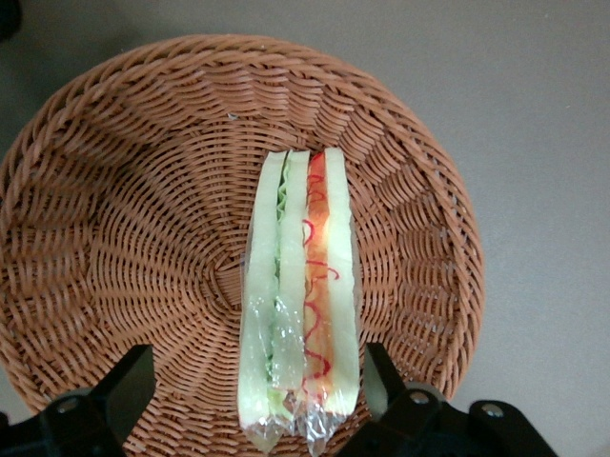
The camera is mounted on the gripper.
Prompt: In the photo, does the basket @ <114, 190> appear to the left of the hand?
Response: yes

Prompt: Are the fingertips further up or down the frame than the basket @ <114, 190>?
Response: down

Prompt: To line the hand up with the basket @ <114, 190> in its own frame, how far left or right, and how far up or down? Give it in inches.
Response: 4.5 left, 2.6 up

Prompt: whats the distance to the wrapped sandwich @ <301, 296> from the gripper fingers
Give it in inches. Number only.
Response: 1.0

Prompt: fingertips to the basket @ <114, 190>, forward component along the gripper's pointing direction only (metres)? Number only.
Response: 0.090

